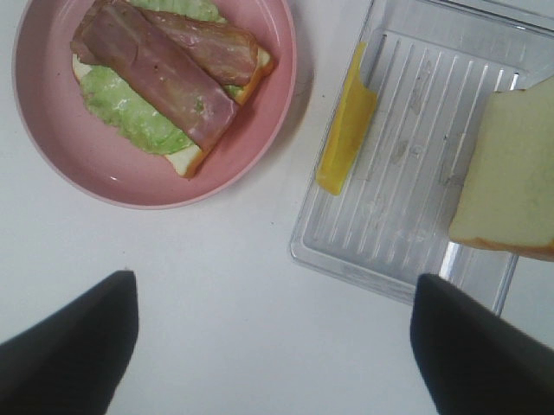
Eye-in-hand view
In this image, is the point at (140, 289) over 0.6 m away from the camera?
no

